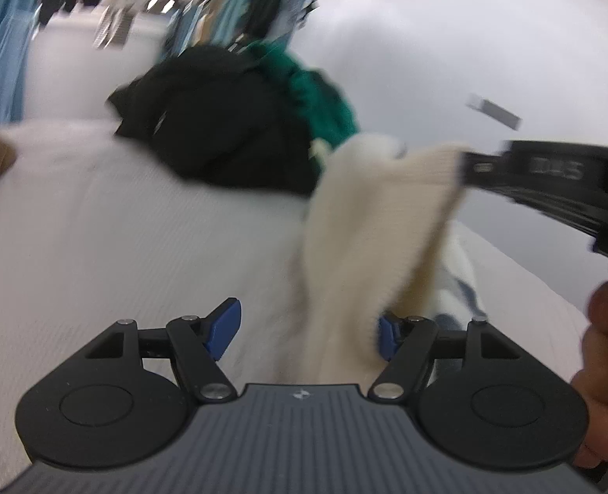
How much distance separates the camera from the point at column 190, row 16 (mm)?
Answer: 1122 millimetres
How much distance separates the camera from the point at column 166, row 87 (mm)?
Answer: 462 millimetres
How much distance separates the camera from the point at column 103, row 52 (mm)?
Answer: 1370 millimetres
How much distance separates the camera from the point at column 363, row 488 (mm)?
Answer: 36 millimetres
How much distance separates the camera from the point at column 148, row 134 (mm)?
Answer: 501 millimetres
